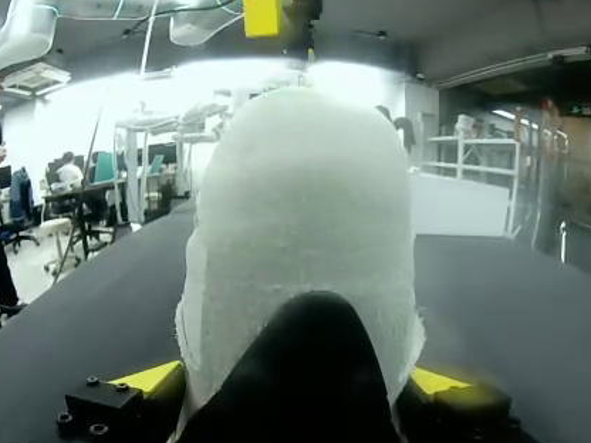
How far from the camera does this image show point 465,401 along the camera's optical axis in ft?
0.21

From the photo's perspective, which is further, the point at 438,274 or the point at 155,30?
the point at 155,30

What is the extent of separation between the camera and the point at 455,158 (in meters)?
4.02

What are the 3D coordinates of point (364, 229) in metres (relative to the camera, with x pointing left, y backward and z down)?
(-0.017, -0.074, 0.002)

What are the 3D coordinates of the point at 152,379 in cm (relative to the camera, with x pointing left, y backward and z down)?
(4.6, -7.8, 4.9)

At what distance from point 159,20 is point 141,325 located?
15.279 feet

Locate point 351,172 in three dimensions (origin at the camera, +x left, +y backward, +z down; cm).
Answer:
(-1.4, -7.3, -1.2)

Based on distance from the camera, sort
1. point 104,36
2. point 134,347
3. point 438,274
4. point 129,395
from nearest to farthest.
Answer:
point 129,395 → point 134,347 → point 438,274 → point 104,36

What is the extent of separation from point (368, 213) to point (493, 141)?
391.0 cm

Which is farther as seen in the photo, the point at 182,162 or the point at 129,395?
the point at 182,162

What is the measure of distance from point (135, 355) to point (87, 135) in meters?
4.87

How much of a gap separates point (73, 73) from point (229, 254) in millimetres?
5313

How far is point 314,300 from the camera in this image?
0.221ft

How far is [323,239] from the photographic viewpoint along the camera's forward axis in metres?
0.07

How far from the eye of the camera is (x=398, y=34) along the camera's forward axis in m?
3.98

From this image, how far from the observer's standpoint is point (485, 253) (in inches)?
14.63

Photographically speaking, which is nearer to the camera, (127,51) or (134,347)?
(134,347)

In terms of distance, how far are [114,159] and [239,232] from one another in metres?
2.23

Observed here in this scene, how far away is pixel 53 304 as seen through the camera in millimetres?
185

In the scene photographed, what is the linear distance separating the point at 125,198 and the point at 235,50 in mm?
3094

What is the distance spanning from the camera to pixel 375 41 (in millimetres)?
4315

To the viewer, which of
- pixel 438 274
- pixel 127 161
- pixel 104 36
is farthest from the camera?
pixel 104 36

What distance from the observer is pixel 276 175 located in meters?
0.07
